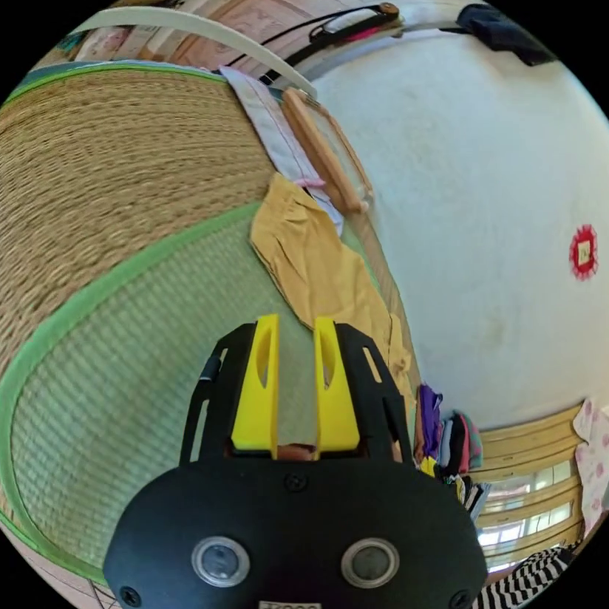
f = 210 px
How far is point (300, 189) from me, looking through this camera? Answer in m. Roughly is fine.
0.46 m.

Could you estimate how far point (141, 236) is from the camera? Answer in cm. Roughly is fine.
17 cm.

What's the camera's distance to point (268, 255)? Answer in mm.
334 mm.

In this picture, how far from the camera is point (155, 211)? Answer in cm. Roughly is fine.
19 cm.

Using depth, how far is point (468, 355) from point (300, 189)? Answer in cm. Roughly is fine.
167 cm.

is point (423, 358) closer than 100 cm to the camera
No.

